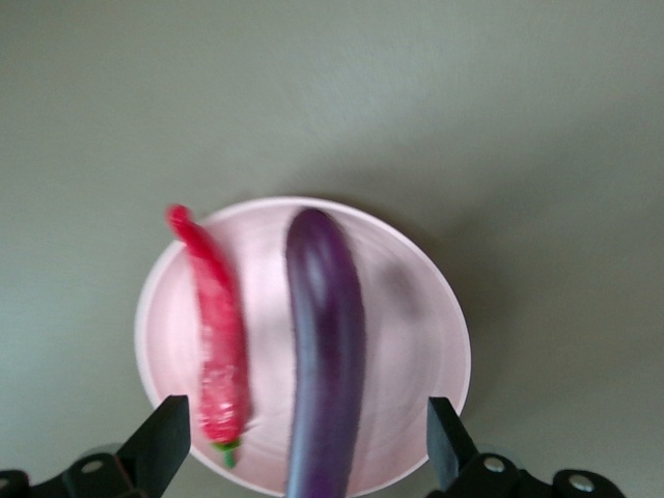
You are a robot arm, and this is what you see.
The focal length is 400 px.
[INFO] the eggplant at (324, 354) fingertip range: 0.04 meters.
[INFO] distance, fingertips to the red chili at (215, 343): 0.09 meters.
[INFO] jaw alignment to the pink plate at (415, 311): Right 0.06 meters; up 0.02 meters.
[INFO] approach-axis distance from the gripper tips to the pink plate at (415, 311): 0.07 meters.
